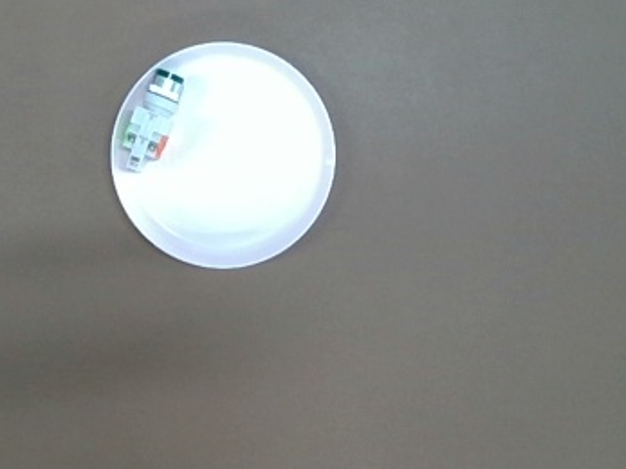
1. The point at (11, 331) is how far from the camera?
It's roughly 587 mm from the lens.
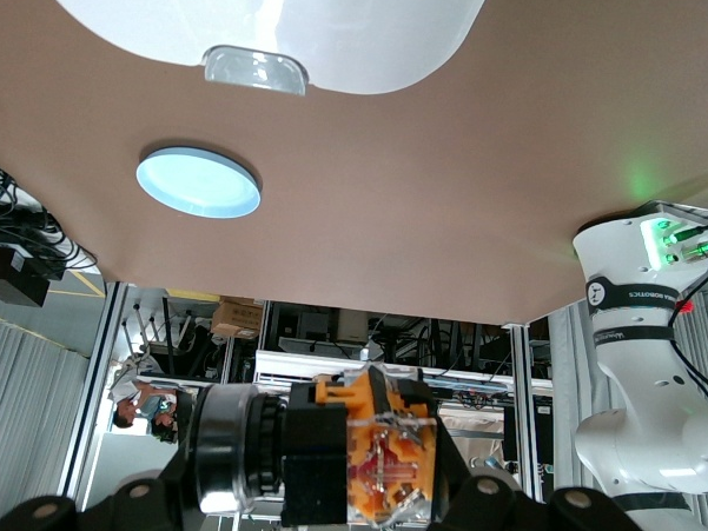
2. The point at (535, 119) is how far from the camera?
It's roughly 534 mm from the lens.
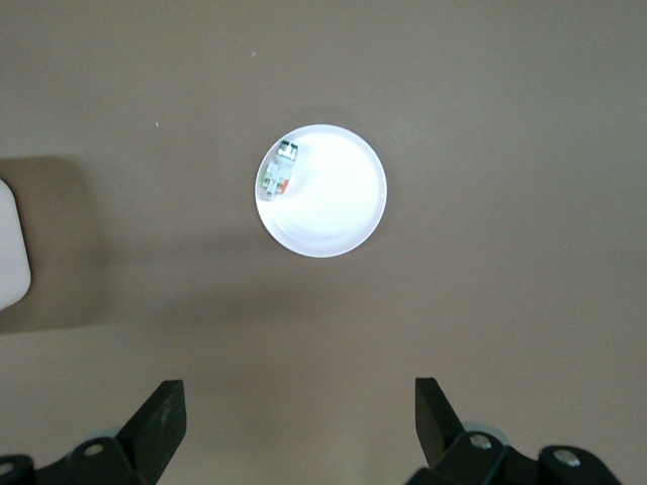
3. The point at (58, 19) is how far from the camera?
It's roughly 532 mm from the lens.
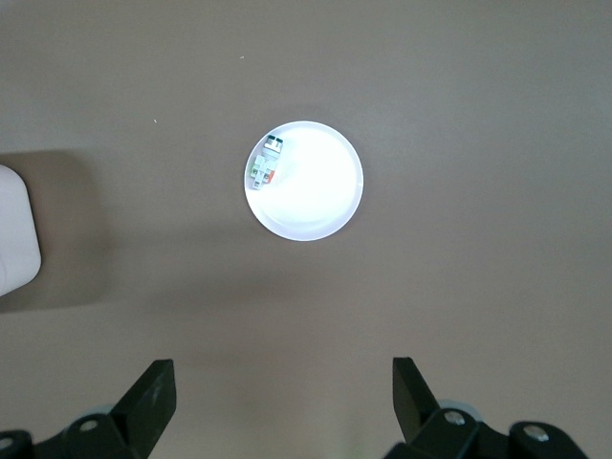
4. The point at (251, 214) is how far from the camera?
It's roughly 602 mm from the lens.
